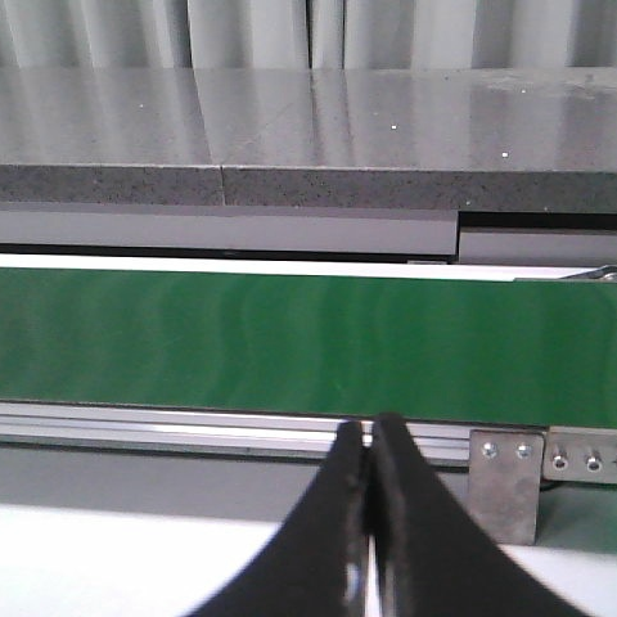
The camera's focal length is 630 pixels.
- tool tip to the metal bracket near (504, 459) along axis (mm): 144
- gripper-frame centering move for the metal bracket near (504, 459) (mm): 61 to the right, then 101 down
